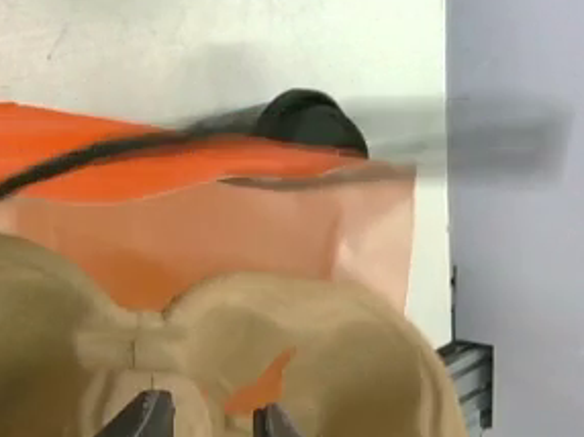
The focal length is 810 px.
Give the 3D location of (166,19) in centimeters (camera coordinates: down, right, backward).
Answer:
(-12.4, -8.0, -52.1)

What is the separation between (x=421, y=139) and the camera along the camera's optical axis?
2.381 feet

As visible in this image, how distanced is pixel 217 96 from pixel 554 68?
32.5cm

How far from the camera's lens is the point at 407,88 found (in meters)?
0.704

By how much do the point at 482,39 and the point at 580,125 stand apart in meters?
0.117

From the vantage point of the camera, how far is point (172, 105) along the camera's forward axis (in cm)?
52.7

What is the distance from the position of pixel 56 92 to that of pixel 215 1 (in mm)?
136

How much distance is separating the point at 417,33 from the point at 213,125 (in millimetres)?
240

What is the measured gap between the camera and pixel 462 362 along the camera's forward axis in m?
0.809

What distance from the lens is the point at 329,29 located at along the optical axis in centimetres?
63.0

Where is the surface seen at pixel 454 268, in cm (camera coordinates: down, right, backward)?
(5.2, 16.3, -82.6)

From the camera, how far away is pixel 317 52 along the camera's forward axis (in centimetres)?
62.3

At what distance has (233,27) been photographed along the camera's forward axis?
561 mm

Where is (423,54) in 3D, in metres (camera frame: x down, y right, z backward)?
(-0.138, 0.111, -0.717)

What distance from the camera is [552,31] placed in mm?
717

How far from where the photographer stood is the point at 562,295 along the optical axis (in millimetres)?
766
